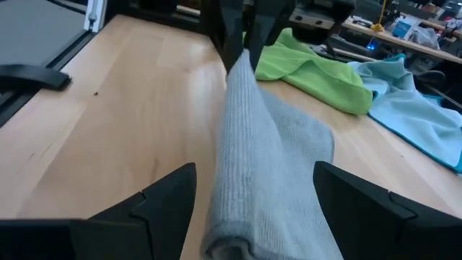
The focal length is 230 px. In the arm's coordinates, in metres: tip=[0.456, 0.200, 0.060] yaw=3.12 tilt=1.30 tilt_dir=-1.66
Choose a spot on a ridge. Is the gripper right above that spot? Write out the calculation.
Ridge: at (242, 144)
Spot straight below the gripper: (255, 170)
Offset right in the image ≈ -0.007 m
Offset up in the image ≈ 0.011 m
Image right, in the arm's axes = (cos(yaw), sin(yaw)) = (cos(3.12), sin(3.12)) = (-1.000, 0.022)
Image up, in the arm's axes = (-sin(yaw), cos(yaw)) = (-0.022, -1.000)
Move = offset right · image right + offset up · image up = -0.007 · (-1.000, 0.022) + 0.011 · (-0.022, -1.000) = (0.007, -0.011) m
Target = tip + move = (0.456, 0.200) + (0.007, -0.011) = (0.463, 0.189) m
Length of the move = √(0.007² + (-0.011)²) = 0.013 m
Lined up (within 0.02 m)? 0.013 < 0.02, so yes
